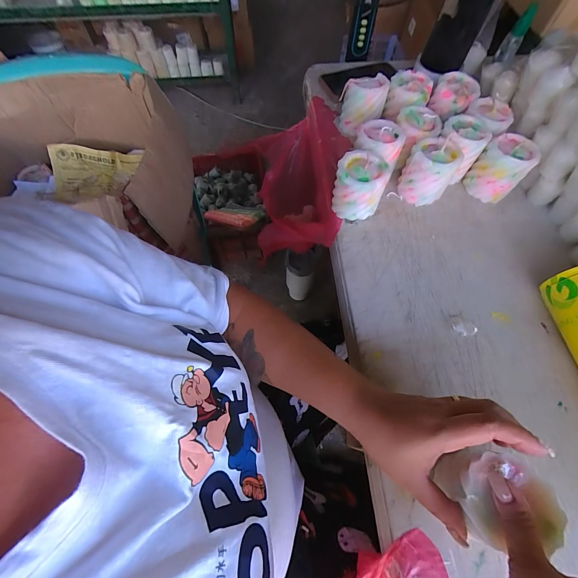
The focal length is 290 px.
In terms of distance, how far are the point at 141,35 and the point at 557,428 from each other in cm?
214.7

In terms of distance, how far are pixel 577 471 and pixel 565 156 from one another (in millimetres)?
387

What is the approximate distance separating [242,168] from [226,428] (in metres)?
1.15

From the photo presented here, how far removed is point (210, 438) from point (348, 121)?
0.53 metres

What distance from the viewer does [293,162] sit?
67.4cm

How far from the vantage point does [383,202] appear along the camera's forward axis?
0.46 metres

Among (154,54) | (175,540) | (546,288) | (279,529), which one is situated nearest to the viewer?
(175,540)

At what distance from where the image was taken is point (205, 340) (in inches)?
9.87

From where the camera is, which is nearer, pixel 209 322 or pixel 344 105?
pixel 209 322

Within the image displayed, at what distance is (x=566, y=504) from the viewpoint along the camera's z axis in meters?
0.28

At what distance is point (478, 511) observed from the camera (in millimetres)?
220

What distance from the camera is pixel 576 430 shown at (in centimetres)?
31.5

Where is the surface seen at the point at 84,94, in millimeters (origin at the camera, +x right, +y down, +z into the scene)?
(-374, -356, 530)

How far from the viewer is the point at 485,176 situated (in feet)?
1.42

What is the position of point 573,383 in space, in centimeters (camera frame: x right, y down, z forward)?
(33.1, 11.1, 33.8)

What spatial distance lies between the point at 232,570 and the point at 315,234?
39.7cm

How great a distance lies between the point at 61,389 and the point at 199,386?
0.08 m

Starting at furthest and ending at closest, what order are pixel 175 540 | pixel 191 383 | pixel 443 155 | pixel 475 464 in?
1. pixel 443 155
2. pixel 475 464
3. pixel 191 383
4. pixel 175 540

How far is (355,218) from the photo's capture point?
0.43 m

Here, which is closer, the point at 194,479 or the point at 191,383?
the point at 194,479

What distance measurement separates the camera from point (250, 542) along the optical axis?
19.4 centimetres

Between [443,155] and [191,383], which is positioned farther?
[443,155]

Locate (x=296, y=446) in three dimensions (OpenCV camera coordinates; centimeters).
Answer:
(1.3, 25.9, 47.6)
